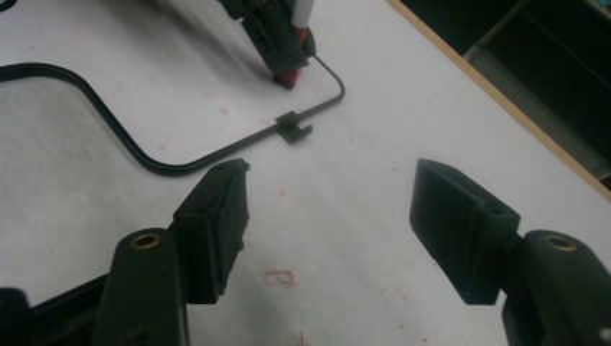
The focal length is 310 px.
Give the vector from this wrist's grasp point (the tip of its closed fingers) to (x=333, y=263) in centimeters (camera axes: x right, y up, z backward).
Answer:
(0.6, -3.9, -4.7)

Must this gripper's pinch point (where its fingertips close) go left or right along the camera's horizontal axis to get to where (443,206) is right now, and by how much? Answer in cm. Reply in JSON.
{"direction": "right", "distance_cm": 3.0}

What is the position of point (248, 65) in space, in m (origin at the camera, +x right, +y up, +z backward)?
(-0.038, 0.072, -0.211)

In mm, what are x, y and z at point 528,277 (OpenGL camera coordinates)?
(44, -21, -61)

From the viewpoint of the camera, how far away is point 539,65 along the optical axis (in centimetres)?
132.9

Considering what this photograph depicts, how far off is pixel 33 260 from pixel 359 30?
0.311 m

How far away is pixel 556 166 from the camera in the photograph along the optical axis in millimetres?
340

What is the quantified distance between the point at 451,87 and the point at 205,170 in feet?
0.953

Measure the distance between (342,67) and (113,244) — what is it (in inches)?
8.46

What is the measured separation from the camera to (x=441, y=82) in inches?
13.10

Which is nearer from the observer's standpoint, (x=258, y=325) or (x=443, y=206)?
(x=443, y=206)

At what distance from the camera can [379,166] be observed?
21.6 centimetres

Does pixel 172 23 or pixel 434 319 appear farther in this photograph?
pixel 172 23

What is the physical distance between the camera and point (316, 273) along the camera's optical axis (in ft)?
0.499

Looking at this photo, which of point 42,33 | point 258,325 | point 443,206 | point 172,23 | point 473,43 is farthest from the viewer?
point 473,43

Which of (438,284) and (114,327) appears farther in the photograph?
(438,284)

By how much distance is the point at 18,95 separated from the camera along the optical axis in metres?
0.138

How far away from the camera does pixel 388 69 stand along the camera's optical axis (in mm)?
298

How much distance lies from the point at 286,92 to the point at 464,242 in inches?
6.36

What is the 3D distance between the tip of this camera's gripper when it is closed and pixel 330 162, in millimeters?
87

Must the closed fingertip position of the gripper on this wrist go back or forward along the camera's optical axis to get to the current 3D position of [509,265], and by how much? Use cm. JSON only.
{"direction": "back", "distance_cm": 4.2}

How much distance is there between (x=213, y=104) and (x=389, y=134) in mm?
133

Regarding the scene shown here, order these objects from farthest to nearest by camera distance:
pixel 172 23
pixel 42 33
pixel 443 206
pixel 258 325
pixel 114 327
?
1. pixel 172 23
2. pixel 42 33
3. pixel 258 325
4. pixel 443 206
5. pixel 114 327

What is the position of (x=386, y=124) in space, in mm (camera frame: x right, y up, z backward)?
(64, 38, -246)

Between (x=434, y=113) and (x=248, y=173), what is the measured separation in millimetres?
202

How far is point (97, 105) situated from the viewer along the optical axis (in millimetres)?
149

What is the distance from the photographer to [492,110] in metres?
0.346
